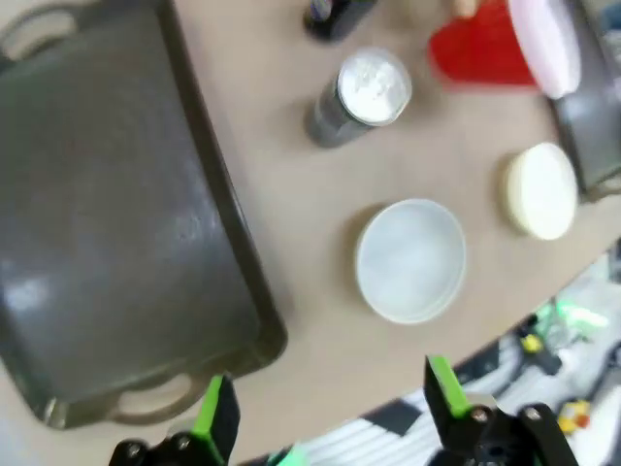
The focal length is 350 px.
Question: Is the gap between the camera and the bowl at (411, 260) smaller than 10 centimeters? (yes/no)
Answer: No

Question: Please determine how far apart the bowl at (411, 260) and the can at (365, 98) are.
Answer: 18.7 centimeters

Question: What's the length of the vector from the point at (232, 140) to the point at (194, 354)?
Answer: 19.5 centimeters

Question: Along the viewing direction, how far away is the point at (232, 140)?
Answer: 29.3 centimeters

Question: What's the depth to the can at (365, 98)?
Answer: 20.5 centimeters

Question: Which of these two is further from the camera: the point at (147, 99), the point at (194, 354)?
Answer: The point at (194, 354)

